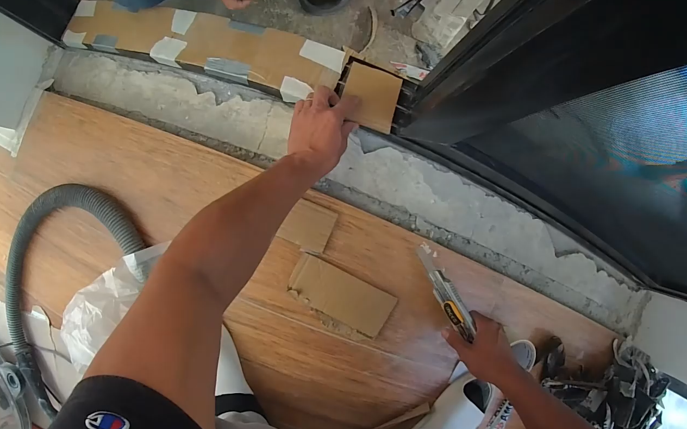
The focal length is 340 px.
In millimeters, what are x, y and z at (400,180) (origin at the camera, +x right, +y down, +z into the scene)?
(97, -58, 560)

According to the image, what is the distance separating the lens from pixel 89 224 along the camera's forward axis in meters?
0.48

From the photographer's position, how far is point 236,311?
1.624ft

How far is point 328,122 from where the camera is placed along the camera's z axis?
429mm

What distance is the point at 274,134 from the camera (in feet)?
1.77

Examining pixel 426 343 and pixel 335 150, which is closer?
pixel 335 150

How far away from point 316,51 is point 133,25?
356mm

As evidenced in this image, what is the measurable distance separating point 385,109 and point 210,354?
42.9 cm

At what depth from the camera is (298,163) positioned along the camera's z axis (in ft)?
1.33

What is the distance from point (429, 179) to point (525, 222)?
0.714ft

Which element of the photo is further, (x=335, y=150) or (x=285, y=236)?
(x=285, y=236)

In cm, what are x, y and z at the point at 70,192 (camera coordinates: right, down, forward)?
(-46.0, -5.0, 42.5)

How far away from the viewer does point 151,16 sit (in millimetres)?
457

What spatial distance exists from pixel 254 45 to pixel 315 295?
416mm

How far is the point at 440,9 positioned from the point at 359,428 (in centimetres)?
81.4

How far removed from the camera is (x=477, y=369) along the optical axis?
390 millimetres

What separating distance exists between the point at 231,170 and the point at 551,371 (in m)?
0.72

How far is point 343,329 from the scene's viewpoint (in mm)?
506

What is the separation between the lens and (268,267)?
49.8 cm

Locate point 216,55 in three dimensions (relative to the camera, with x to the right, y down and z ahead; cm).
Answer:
(-20.6, -26.7, 47.8)
